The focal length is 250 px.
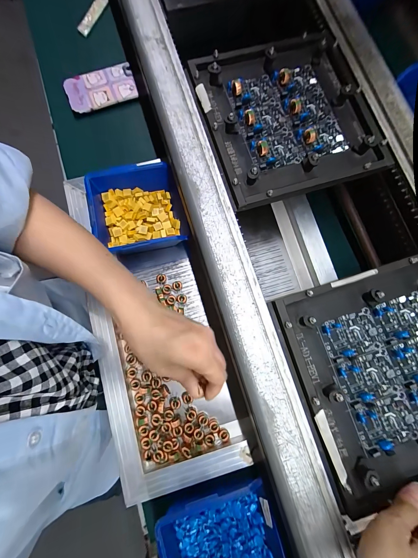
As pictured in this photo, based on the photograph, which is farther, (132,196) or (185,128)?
(132,196)

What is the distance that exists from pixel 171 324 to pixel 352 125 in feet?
1.16

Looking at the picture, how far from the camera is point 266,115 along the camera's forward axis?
332 millimetres

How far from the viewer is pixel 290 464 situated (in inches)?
9.33

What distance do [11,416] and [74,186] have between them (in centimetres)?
34.4

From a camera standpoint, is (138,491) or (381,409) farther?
(138,491)

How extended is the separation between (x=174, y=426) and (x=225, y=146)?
0.38 m

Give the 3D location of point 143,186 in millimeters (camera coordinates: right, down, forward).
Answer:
(-103, -146, 387)

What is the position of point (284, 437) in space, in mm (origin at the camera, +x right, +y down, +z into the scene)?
(75, 155, 241)

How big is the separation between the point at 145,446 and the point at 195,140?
0.41 metres

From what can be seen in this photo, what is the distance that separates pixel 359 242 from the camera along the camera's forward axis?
1.305 feet

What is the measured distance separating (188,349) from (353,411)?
0.627 feet

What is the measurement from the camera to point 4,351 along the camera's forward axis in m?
0.17

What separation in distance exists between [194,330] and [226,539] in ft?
0.95

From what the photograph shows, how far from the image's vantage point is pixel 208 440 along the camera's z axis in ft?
1.10

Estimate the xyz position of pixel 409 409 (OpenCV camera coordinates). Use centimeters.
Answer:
(21.2, 13.8, 26.0)

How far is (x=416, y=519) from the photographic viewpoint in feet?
0.68

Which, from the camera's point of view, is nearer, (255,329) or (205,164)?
(255,329)

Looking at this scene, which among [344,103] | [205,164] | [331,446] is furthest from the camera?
[344,103]

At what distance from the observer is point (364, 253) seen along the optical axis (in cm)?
40.0

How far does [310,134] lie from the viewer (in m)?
0.31

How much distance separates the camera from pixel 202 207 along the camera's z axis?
0.945 ft

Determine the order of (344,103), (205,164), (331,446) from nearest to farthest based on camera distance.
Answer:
(331,446) < (205,164) < (344,103)
